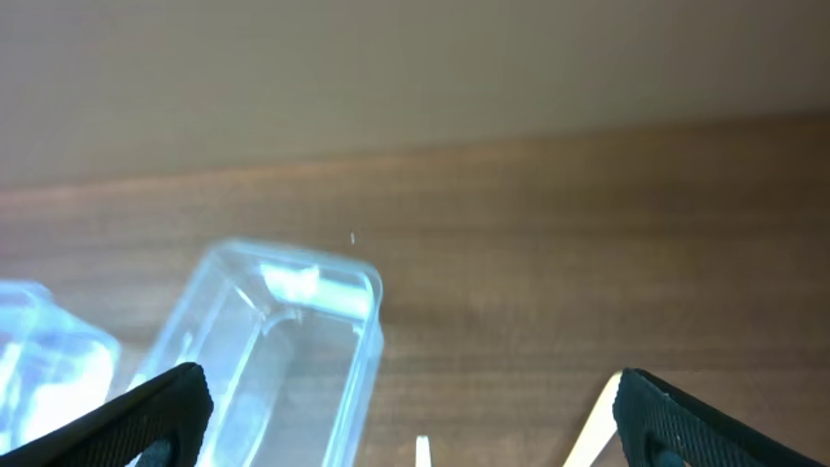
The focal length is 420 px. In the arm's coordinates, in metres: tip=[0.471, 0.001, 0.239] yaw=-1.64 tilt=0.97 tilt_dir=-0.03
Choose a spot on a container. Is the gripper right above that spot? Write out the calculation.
Container: at (272, 323)
Spot straight below the gripper: (428, 451)
Gap right in the image: about -0.134 m
Gap up in the image: about 0.099 m
Image right, in the arm's axes = (cos(yaw), sin(yaw)) = (cos(-1.64), sin(-1.64)) = (-0.069, -0.998)
Image up, in the arm's axes = (-sin(yaw), cos(yaw)) = (0.998, -0.069)
Move = gap right * image right + gap up * image up = -0.134 * (-0.069, -0.998) + 0.099 * (0.998, -0.069) = (0.108, 0.127) m
New position = tip + move = (0.471, 0.001) + (0.108, 0.127) = (0.579, 0.128) m
Distance to move = sqrt(0.108^2 + 0.127^2) = 0.167 m
Lined up (within 0.02 m)? 0.167 >= 0.02, so no
